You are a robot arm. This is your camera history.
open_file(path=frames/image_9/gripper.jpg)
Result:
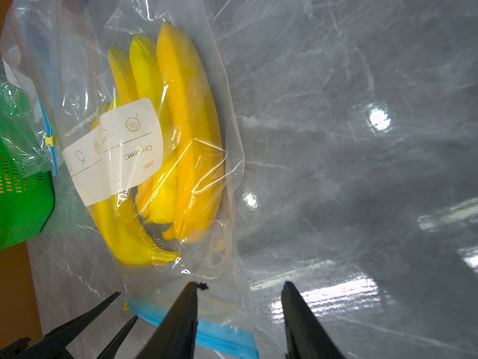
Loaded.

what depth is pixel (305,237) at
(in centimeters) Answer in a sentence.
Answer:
The distance from the camera to pixel (305,237) is 14.5 cm.
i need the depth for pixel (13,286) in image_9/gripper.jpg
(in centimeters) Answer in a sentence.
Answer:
The z-distance from the camera to pixel (13,286) in image_9/gripper.jpg is 62.9 cm.
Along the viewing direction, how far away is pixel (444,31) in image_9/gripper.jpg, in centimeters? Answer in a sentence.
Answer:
From where the picture was taken, pixel (444,31) in image_9/gripper.jpg is about 9.8 cm away.
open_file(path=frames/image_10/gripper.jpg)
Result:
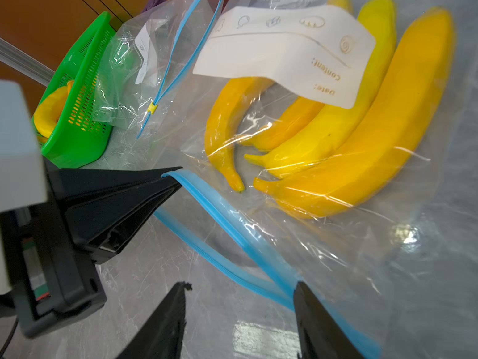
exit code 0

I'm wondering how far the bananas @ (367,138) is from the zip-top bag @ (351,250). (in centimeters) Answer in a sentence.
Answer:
The distance from the zip-top bag @ (351,250) to the bananas @ (367,138) is 7.6 cm.
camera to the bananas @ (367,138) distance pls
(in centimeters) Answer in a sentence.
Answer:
The depth of the bananas @ (367,138) is 14.7 cm.
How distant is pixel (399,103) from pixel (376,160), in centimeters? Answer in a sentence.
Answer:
In the real scene, pixel (376,160) and pixel (399,103) are separated by 4.0 cm, point to point.
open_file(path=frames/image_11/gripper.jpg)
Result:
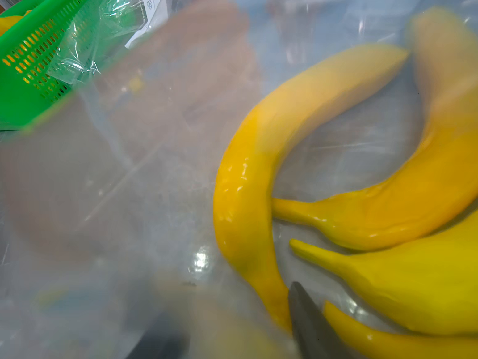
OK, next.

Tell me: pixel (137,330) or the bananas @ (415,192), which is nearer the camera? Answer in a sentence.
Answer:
Of the two, pixel (137,330) and the bananas @ (415,192), the one nearest the camera is the bananas @ (415,192).
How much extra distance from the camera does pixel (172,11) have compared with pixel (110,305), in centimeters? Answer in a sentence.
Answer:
The offset in depth of pixel (172,11) relative to pixel (110,305) is 11.5 cm.
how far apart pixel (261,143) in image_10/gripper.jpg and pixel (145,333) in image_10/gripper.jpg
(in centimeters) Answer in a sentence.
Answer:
A straight line from pixel (261,143) in image_10/gripper.jpg to pixel (145,333) in image_10/gripper.jpg would be 17.0 cm long.
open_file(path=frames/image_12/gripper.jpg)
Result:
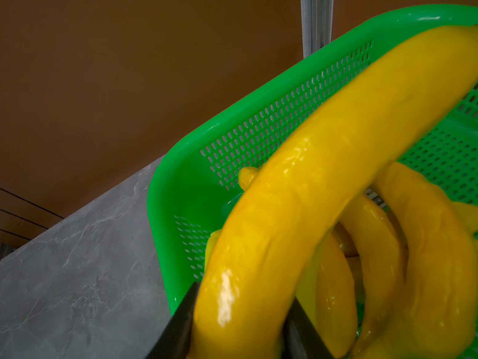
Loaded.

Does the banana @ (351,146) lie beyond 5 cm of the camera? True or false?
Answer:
true
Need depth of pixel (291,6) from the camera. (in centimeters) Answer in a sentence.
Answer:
The distance from the camera to pixel (291,6) is 38.2 cm.
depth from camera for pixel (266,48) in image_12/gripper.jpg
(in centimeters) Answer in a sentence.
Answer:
Pixel (266,48) in image_12/gripper.jpg has a depth from the camera of 41.1 cm.
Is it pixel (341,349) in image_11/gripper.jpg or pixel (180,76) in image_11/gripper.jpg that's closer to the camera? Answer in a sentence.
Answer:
When pixel (341,349) in image_11/gripper.jpg and pixel (180,76) in image_11/gripper.jpg are compared by distance to the camera, the closer is pixel (341,349) in image_11/gripper.jpg.
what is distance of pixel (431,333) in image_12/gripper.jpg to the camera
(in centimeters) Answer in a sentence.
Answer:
From the look of it, pixel (431,333) in image_12/gripper.jpg is 10.2 cm from the camera.
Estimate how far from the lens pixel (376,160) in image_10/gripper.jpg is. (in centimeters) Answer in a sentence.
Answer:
In camera coordinates, pixel (376,160) in image_10/gripper.jpg has a depth of 14.1 cm.
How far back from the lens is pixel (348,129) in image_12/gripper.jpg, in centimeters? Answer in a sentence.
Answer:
The range from the camera to pixel (348,129) in image_12/gripper.jpg is 7.4 cm.
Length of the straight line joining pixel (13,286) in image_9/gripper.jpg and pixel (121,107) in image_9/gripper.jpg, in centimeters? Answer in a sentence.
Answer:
The distance from pixel (13,286) in image_9/gripper.jpg to pixel (121,107) in image_9/gripper.jpg is 83.1 cm.
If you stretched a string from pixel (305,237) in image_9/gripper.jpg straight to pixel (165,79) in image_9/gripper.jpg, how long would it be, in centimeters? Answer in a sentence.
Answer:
In the real scene, pixel (305,237) in image_9/gripper.jpg and pixel (165,79) in image_9/gripper.jpg are separated by 15.2 cm, point to point.
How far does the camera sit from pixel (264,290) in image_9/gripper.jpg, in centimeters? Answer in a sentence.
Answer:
From where the picture was taken, pixel (264,290) in image_9/gripper.jpg is about 16.7 cm away.
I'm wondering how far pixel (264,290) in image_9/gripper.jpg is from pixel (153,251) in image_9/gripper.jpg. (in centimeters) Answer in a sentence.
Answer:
A straight line from pixel (153,251) in image_9/gripper.jpg to pixel (264,290) in image_9/gripper.jpg would be 10.7 cm long.
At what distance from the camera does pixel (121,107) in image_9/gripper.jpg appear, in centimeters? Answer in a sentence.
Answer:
From where the picture was taken, pixel (121,107) in image_9/gripper.jpg is about 15.4 cm away.
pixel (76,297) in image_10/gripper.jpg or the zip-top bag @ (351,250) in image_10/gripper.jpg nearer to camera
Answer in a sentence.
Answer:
Comparing pixel (76,297) in image_10/gripper.jpg with the zip-top bag @ (351,250) in image_10/gripper.jpg, the nearer to the camera is pixel (76,297) in image_10/gripper.jpg.
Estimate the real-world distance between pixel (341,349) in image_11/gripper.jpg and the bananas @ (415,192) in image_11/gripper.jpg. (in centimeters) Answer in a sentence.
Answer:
The real-world distance between pixel (341,349) in image_11/gripper.jpg and the bananas @ (415,192) in image_11/gripper.jpg is approximately 7.5 cm.
